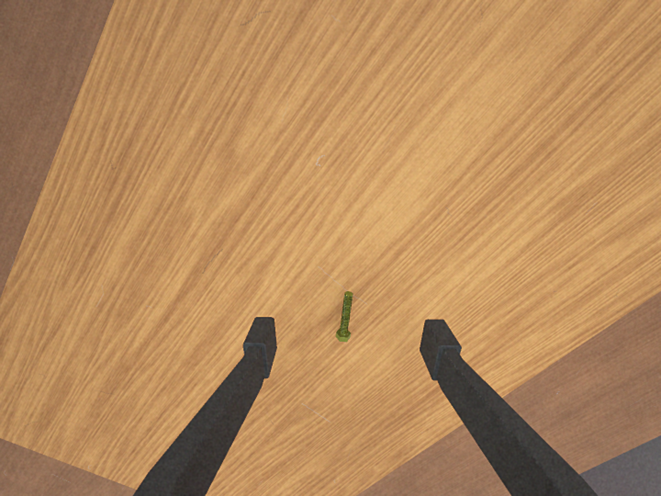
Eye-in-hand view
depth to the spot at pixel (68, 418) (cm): 21.6
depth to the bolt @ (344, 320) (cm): 17.0
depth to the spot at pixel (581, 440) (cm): 22.9
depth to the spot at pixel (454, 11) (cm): 11.6
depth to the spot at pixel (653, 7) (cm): 11.5
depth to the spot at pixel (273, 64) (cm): 12.3
